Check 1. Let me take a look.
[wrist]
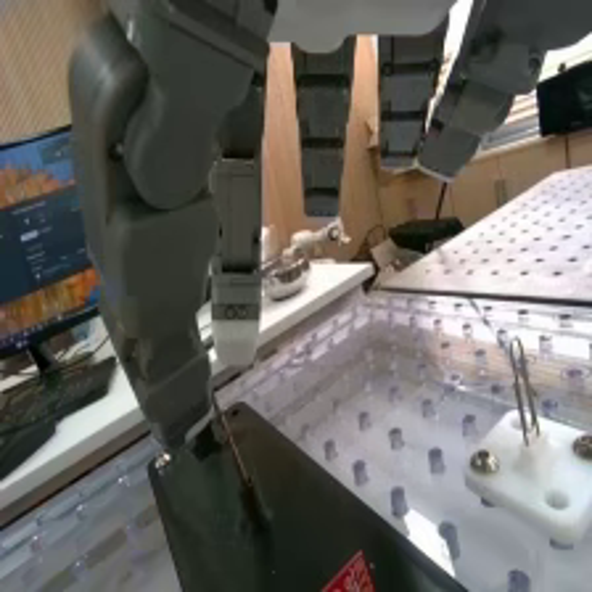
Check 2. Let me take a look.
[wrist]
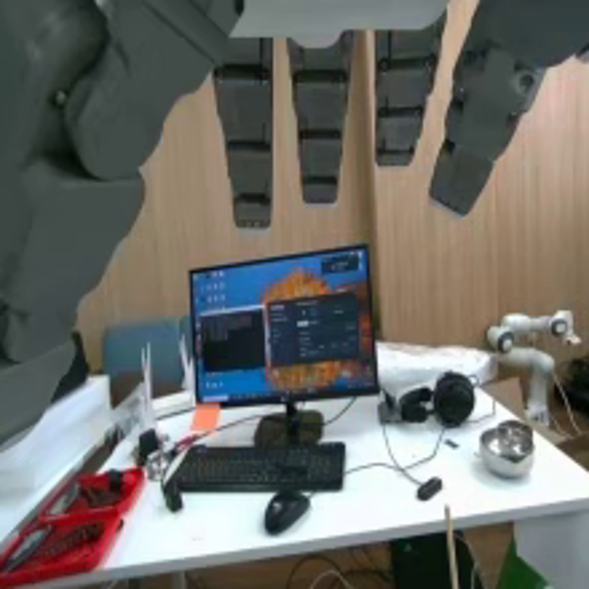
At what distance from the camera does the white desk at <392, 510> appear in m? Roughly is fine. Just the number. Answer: 0.76
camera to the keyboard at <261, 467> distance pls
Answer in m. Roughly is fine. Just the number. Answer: 0.93
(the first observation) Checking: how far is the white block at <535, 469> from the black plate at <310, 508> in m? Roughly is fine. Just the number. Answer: 0.09
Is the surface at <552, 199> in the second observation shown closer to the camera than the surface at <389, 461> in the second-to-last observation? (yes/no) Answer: no
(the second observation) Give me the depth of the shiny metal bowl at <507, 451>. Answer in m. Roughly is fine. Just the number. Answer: 0.80
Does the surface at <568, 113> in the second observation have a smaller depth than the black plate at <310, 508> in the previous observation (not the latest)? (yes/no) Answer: no
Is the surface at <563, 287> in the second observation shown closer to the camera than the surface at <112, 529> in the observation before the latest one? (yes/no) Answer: no
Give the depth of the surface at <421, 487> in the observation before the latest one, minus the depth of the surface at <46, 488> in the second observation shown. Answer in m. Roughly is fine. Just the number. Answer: -0.85
